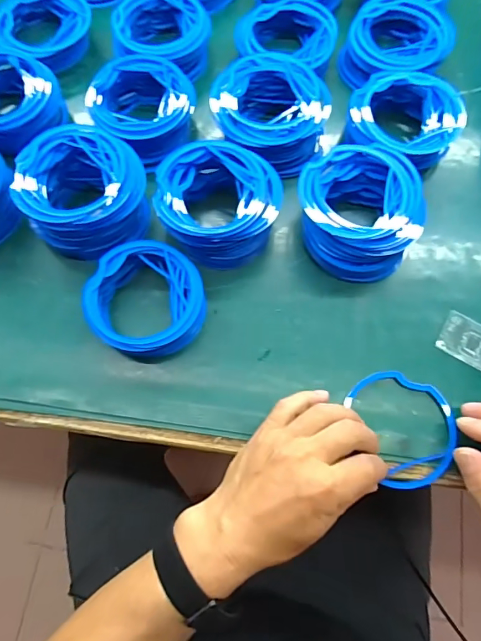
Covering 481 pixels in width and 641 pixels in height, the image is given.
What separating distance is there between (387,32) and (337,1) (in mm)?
76

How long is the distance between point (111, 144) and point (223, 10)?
0.279 meters

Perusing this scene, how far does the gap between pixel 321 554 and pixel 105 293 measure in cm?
37.8

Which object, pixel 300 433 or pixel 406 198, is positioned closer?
pixel 300 433

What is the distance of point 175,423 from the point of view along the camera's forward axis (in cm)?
35.8

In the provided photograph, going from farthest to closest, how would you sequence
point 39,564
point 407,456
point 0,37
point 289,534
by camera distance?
point 39,564, point 0,37, point 407,456, point 289,534

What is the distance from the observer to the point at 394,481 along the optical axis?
0.344 metres

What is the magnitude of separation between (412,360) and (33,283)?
0.361 metres

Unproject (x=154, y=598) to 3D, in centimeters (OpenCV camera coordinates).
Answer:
(-5.9, 19.2, 29.2)

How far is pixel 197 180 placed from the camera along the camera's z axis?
0.413 meters

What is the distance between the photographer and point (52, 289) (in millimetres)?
406

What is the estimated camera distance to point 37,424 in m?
0.359

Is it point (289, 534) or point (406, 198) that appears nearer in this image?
point (289, 534)

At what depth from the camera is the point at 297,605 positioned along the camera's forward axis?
466 mm

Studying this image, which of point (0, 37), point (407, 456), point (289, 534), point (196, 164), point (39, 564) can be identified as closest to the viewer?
point (289, 534)

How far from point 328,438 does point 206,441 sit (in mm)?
106

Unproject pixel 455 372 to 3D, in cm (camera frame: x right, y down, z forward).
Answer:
(18.8, 4.6, 37.6)

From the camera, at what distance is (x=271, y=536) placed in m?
0.291

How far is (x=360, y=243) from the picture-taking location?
0.374 meters

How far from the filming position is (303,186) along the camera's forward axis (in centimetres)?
37.7

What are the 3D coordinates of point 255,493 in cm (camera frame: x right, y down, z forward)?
(1.1, 12.2, 30.0)

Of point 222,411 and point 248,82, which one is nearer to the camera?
point 222,411

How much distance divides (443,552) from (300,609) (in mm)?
687
